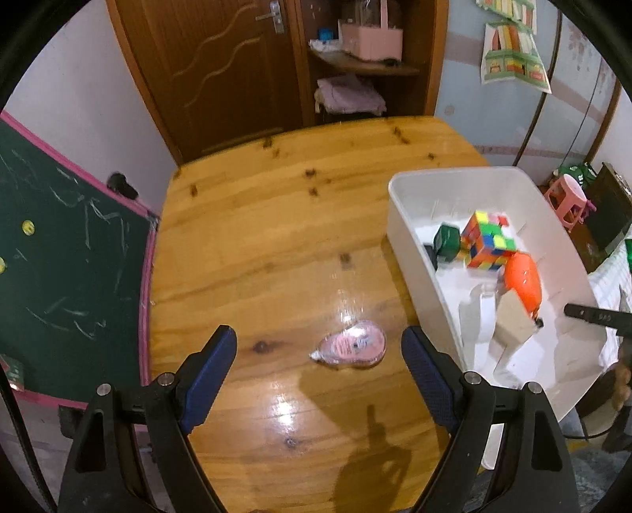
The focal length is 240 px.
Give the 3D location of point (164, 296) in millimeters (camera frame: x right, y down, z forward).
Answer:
(-220, 47, 301)

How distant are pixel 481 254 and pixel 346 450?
10.58 inches

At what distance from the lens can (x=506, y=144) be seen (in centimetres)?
87.1

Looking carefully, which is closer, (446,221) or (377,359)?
(377,359)

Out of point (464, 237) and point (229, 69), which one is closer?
point (464, 237)

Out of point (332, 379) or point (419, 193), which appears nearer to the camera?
point (332, 379)

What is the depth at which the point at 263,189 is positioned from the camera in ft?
1.25

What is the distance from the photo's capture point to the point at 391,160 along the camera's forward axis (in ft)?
1.29

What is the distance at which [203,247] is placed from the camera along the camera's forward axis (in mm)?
336

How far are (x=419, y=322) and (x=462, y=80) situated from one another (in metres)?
0.92

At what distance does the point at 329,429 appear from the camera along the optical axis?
0.21 meters

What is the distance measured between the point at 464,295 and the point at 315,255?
0.20 meters

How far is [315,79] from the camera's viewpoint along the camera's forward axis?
1.05 meters

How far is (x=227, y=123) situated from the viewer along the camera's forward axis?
46.38 inches

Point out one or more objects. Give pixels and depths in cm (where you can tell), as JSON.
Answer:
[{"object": "white bin", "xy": [411, 237], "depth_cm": 21.6}, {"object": "green chalkboard", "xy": [59, 257]}, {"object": "orange round case", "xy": [523, 282], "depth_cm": 20.1}, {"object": "colour cube", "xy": [488, 245], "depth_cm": 23.1}, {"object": "green block", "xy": [447, 240], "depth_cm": 25.7}, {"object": "brown door", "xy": [213, 67], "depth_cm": 85.4}]

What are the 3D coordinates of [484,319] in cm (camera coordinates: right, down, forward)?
(16.7, 5.6, 19.5)

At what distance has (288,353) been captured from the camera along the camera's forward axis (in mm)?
253

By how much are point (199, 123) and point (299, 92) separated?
0.60 m
